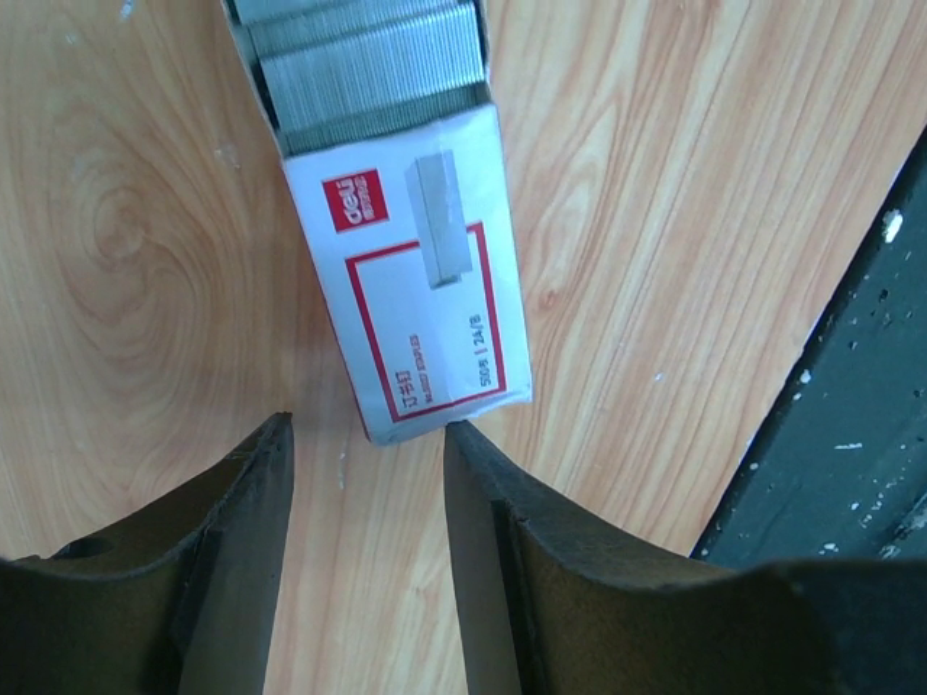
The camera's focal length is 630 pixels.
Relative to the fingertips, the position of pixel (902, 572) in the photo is lower.
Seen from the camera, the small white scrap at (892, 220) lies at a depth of 142 millimeters.
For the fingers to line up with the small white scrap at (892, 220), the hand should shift 121 millimeters to the right.
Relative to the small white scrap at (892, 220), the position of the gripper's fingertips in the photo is lower.
